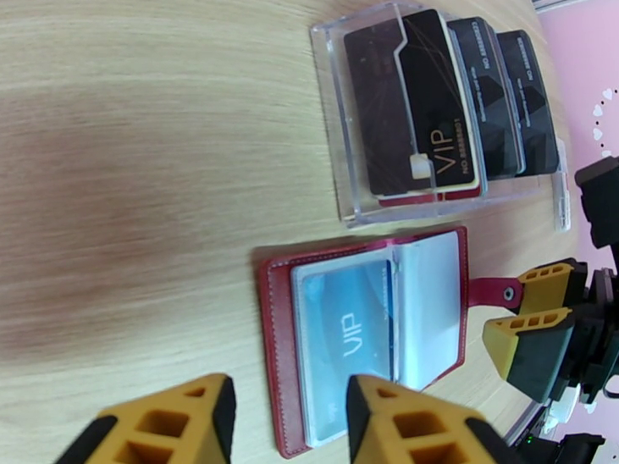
Prompt: The black VIP card at (535,119) is the destination. Which way should the blue VIP credit card at (342,296) be pushed: left or right?
Response: right

Prompt: To reach the red wallet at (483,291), does the blue VIP credit card at (342,296) need to go left or right, judging by the image?
Response: right

Prompt: What's the vertical direction in the image for the gripper to approach the black VIP card at (535,119)?
Response: up

Prompt: Starting from the black VIP card at (535,119), which way in the image do you go to reach the red wallet: up or down?
Response: down

